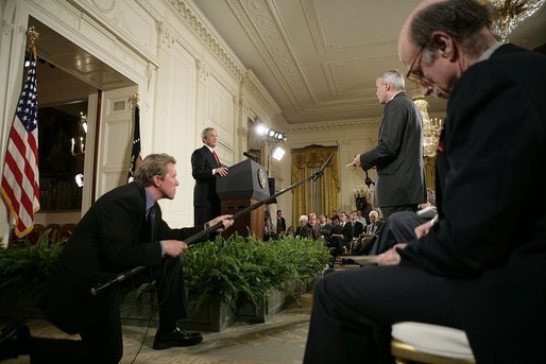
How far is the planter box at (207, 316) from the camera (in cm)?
248.2
